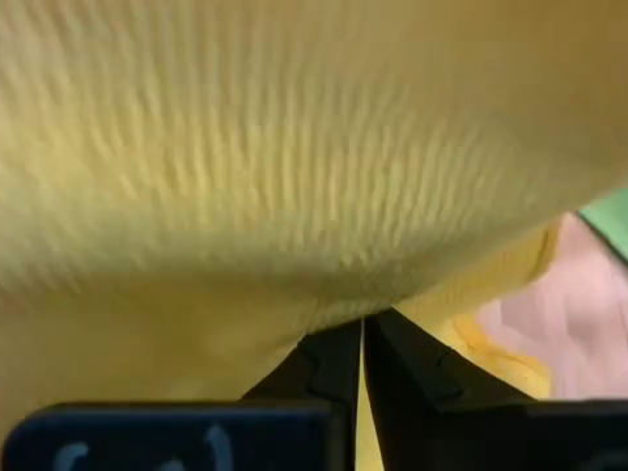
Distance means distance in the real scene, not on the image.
Let me check the distance from the spot at pixel [470, 241] to the spot at pixel [323, 296]. around 3.1 cm
Give the depth of the spot at pixel [284, 326] relative to the camera. around 9.0 cm
farther from camera: the spot at pixel [470, 241] or the spot at pixel [556, 334]? the spot at pixel [556, 334]
For this image, determine the depth of the spot at pixel [339, 261]. around 7.9 cm
Compare the spot at pixel [449, 340] with the spot at pixel [323, 296]: which one is closer to the camera? the spot at pixel [323, 296]
